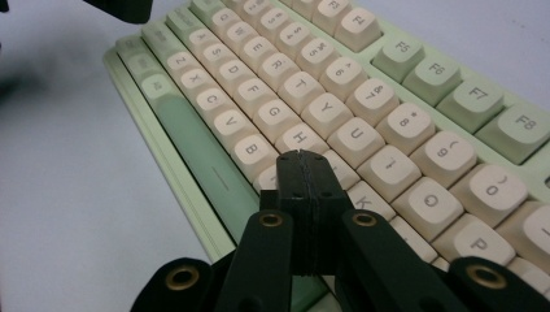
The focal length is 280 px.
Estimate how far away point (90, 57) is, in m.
0.222
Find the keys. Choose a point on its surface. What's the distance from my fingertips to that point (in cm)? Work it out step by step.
Where the fingertips would meet: at (296, 172), depth ≈ 11.2 cm
Keys: at (311, 83), depth ≈ 13.5 cm
Ahead = object depth - fingertip depth = 13.5 - 11.2 = 2.3 cm
Right of the fingertips ≈ 0.9 cm
Down from the fingertips ≈ -4.1 cm
Total distance = √(ahead² + right² + down²) = √(2.3² + 0.9² + (-4.1)²) = 4.8 cm
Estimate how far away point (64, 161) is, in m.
0.171
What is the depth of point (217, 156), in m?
0.125
